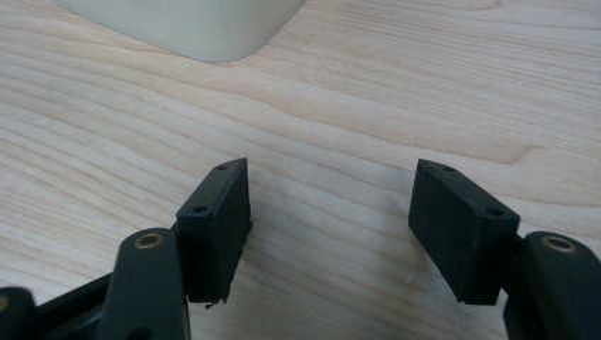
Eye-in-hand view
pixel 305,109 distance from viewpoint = 13.4 centimeters
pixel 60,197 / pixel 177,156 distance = 4.5 centimeters
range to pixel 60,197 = 11.5 centimeters
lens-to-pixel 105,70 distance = 14.9 centimeters
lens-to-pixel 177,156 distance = 12.4 centimeters
